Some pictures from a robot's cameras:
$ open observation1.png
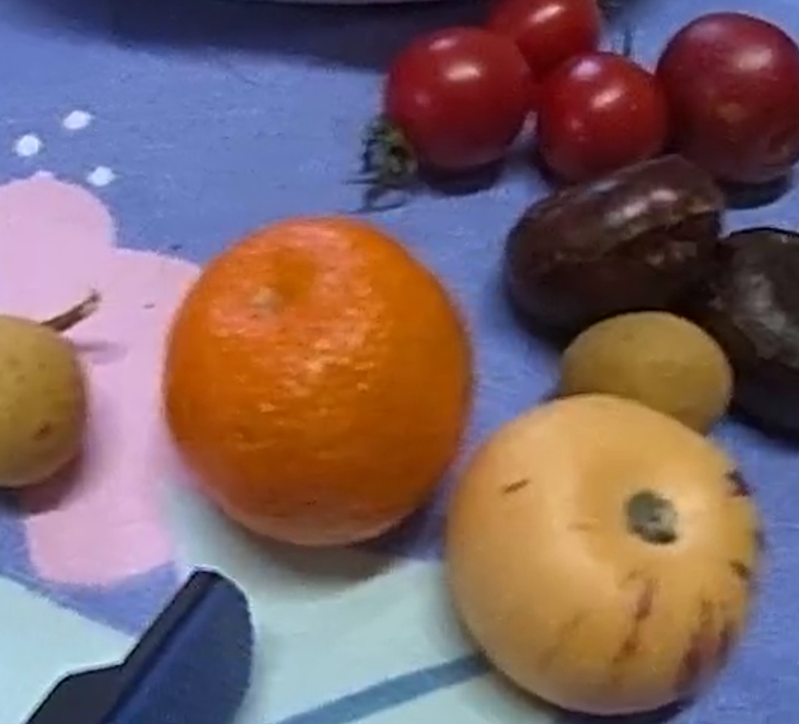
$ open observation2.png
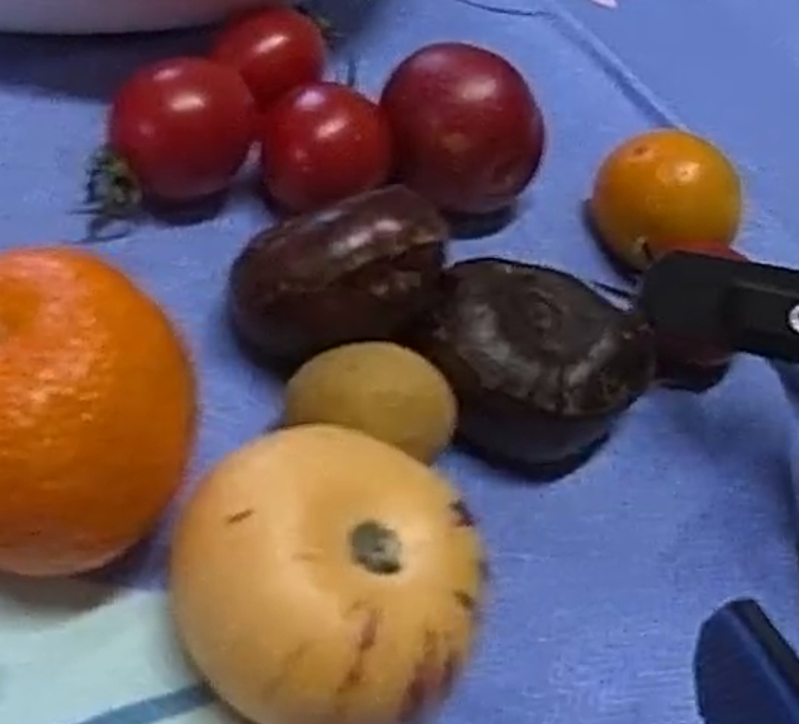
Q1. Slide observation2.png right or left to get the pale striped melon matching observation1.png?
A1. right

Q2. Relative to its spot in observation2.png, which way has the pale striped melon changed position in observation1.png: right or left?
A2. right

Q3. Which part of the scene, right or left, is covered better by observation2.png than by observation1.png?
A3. right

